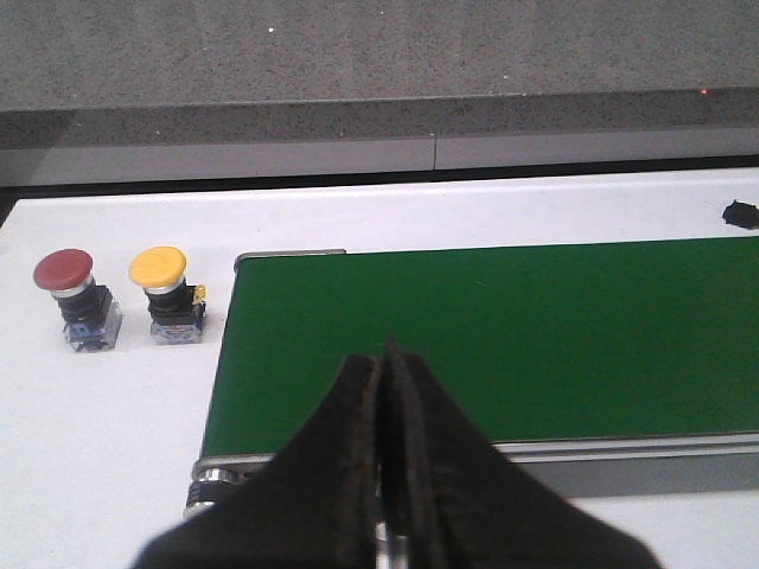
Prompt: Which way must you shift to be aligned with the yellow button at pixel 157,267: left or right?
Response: left

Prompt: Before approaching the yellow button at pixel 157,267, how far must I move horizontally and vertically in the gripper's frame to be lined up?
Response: 14.9 centimetres left, 7.3 centimetres down

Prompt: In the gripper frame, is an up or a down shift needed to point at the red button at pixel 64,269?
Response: down

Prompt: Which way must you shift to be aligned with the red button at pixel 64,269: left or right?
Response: left

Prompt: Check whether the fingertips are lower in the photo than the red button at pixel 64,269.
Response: yes

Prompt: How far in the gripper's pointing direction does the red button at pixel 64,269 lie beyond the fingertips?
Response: 27.9 centimetres

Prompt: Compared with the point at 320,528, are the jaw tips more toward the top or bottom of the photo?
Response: top

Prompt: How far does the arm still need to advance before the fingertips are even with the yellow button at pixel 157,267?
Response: 27.9 centimetres

